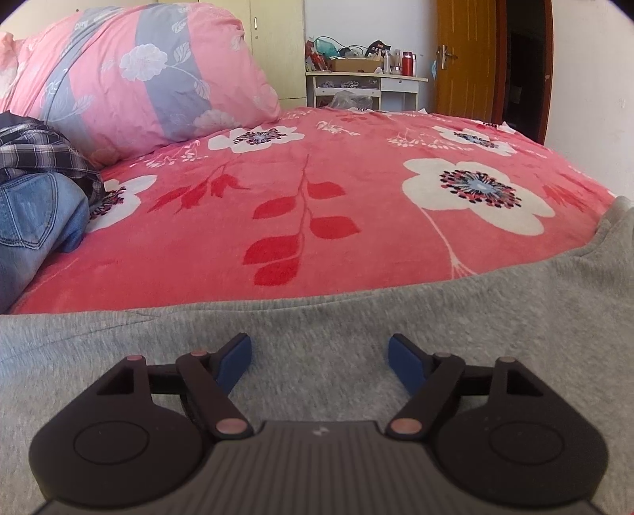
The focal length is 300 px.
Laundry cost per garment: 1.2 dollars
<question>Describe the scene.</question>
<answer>A bedroom is seen from a gripper camera, with a grey garment spread on a bed in front of the black gripper. Behind it are a reddish floral bedspread, a pink and grey bundle of bedding, and some denim and plaid clothing on the left. A white desk with items on it and a wooden door stand in the background.</answer>
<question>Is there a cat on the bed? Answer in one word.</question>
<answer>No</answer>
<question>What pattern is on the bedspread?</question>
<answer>Large flowers and leafy stems</answer>
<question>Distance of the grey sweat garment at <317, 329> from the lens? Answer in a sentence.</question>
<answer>Along the camera's viewing axis, the grey sweat garment at <317, 329> is 163 mm out.</answer>
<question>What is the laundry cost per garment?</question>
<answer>1.2 dollars</answer>
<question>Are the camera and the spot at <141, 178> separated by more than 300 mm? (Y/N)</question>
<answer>Y.</answer>
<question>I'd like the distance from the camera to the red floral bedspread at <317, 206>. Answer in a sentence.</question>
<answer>The depth of the red floral bedspread at <317, 206> is 326 mm.</answer>
